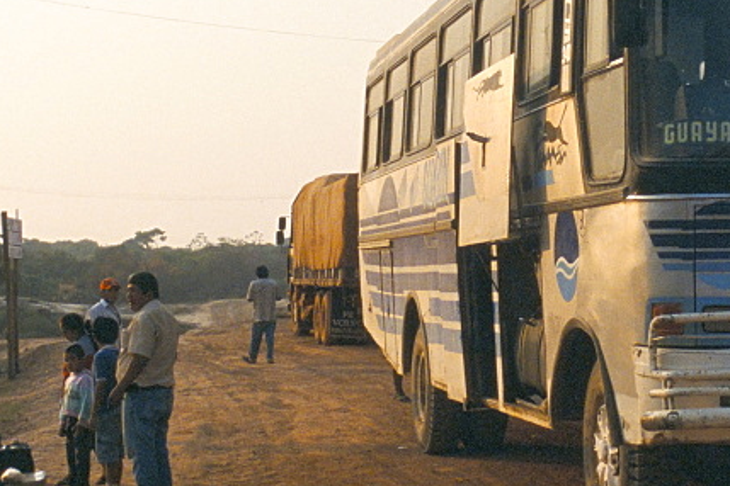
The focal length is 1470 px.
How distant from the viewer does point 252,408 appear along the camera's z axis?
61.4 feet

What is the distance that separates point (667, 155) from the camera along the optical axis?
7143 millimetres

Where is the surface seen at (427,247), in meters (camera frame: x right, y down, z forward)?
(0.54, 0.04, 12.72)

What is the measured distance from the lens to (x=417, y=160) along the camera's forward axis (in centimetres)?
1348

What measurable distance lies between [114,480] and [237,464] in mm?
2273

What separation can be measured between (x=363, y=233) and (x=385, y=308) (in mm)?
1774

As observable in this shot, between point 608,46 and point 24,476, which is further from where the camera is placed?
point 24,476

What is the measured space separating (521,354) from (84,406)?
349cm

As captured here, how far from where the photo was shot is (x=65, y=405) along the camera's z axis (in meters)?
11.8

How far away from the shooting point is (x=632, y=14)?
277 inches

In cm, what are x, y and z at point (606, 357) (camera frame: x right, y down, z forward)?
(128, 61, 776)

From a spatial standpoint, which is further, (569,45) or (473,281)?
(473,281)

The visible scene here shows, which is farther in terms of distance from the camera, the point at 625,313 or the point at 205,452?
the point at 205,452

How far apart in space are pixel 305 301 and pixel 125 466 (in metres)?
21.0

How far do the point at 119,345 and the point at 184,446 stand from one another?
343 cm

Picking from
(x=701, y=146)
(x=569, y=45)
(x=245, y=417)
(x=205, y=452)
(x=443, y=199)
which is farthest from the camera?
(x=245, y=417)

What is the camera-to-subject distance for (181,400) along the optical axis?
20.4m

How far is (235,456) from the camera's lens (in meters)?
14.1

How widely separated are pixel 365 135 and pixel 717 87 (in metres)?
10.8

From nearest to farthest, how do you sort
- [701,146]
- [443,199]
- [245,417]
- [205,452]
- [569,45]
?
[701,146]
[569,45]
[443,199]
[205,452]
[245,417]

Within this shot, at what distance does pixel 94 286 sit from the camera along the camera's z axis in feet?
256

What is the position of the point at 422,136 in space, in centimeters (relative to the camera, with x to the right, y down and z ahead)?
(54, -99, 1375)

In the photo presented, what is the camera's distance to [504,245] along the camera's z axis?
10284 mm
